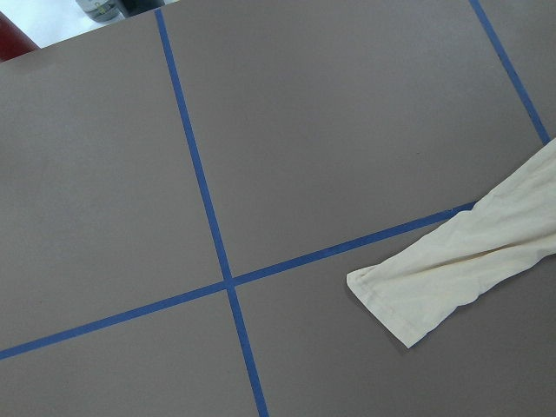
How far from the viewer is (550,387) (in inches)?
15.97

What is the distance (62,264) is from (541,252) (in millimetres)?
546

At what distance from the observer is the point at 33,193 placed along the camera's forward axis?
1.696ft

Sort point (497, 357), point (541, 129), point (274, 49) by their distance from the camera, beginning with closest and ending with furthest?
point (497, 357) < point (541, 129) < point (274, 49)

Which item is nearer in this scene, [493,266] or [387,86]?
[493,266]

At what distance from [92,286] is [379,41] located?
0.47 metres

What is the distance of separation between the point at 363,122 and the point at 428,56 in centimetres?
12.0

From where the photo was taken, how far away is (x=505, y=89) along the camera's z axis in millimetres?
484

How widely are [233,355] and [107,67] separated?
0.41 meters

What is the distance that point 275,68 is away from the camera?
52.3 centimetres

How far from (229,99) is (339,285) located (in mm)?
270

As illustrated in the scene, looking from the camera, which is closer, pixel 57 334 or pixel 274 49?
pixel 57 334

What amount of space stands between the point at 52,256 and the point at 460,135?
51.3cm

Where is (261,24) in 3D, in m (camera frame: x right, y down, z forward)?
(-0.022, -0.249, 0.540)

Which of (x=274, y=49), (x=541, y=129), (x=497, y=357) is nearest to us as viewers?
(x=497, y=357)

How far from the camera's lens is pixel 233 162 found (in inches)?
19.63

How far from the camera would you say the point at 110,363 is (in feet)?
1.50

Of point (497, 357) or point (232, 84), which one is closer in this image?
point (497, 357)

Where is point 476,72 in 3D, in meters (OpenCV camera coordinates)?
(0.242, -0.169, 0.493)

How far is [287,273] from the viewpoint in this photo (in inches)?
18.08

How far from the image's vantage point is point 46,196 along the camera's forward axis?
514mm

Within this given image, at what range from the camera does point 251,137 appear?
50.4 cm

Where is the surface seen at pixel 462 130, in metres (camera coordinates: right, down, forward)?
(0.218, -0.095, 0.478)
